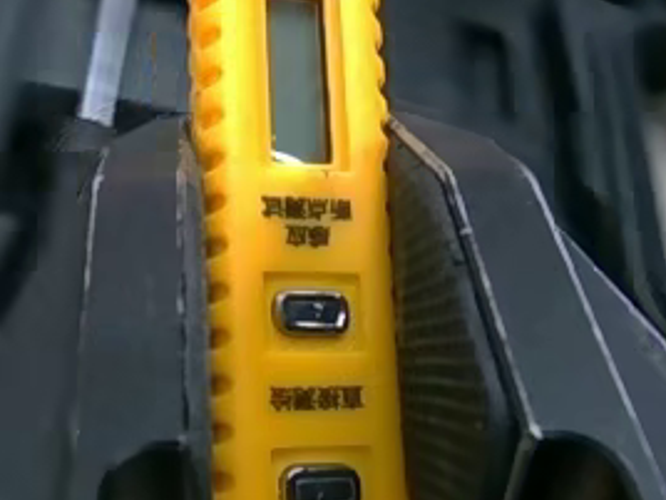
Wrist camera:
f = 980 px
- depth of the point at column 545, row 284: 6.8cm
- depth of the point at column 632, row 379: 6.4cm
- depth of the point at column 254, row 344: 8.1cm
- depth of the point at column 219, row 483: 7.9cm
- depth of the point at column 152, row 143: 8.3cm
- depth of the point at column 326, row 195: 8.6cm
